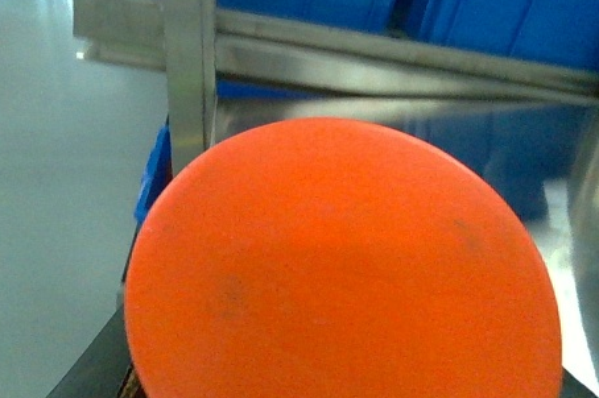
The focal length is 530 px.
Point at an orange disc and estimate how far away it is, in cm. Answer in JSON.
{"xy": [347, 298], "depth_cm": 6.2}
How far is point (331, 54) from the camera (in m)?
0.728
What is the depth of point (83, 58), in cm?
76.3
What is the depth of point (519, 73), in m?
0.760
